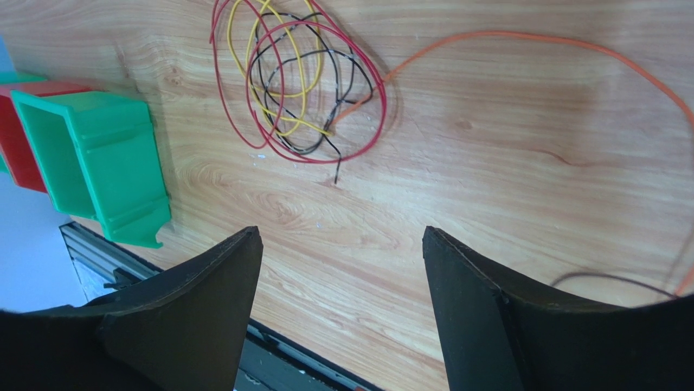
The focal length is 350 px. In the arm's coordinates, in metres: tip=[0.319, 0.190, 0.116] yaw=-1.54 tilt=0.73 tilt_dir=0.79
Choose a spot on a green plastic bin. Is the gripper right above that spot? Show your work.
Green plastic bin: at (88, 128)
Where the gripper would land: (425, 171)
Offset right in the image: about -0.300 m
Offset up in the image: about 0.012 m
Image right, in the arm's axes = (cos(yaw), sin(yaw)) = (cos(-1.54), sin(-1.54)) = (0.031, -1.000)
Image up, in the arm's axes = (-sin(yaw), cos(yaw)) = (1.000, 0.031)
Move = offset right * image right + offset up * image up = -0.300 * (0.031, -1.000) + 0.012 * (1.000, 0.031) = (0.003, 0.300) m
Goal = tip + move = (0.319, 0.190) + (0.003, 0.300) = (0.322, 0.490) m
Length of the move = sqrt(0.003^2 + 0.300^2) = 0.300 m
Lined up (within 0.02 m)? 0.300 >= 0.02, so no
